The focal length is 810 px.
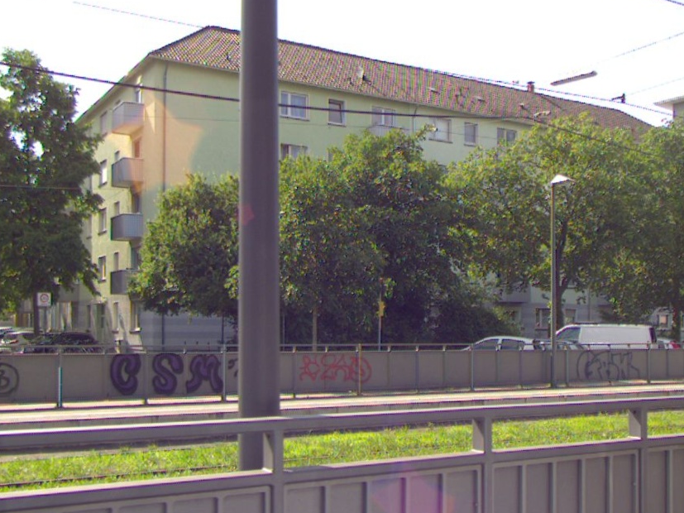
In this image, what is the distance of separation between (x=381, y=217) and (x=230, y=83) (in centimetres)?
2802

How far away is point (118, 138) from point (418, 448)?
38.7 m

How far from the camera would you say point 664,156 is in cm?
4261

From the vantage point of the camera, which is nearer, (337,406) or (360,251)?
(337,406)

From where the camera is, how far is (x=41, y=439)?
1025 centimetres

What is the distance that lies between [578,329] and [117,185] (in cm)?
2645

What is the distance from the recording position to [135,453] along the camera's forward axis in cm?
928

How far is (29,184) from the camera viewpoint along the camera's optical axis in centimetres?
3985

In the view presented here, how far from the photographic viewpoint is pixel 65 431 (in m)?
10.4

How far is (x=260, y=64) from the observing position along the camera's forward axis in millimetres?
2255

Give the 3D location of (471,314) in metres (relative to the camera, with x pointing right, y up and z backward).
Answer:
(5.20, -2.28, -32.90)

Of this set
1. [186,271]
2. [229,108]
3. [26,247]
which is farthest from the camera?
[26,247]

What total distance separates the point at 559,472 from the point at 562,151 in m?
29.1

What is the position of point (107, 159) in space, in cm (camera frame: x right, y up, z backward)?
(-1359, 540, -4723)

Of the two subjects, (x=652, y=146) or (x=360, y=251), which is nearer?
(x=360, y=251)

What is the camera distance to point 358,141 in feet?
103

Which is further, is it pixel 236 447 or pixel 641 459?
pixel 236 447

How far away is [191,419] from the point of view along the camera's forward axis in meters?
11.3

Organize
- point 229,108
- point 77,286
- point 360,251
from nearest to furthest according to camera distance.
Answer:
1. point 229,108
2. point 360,251
3. point 77,286

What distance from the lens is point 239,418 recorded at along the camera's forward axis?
11.7 m

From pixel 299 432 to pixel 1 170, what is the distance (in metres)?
33.5

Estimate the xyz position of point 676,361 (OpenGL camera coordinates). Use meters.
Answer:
(8.57, -2.62, -21.04)

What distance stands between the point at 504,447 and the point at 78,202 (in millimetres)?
39946
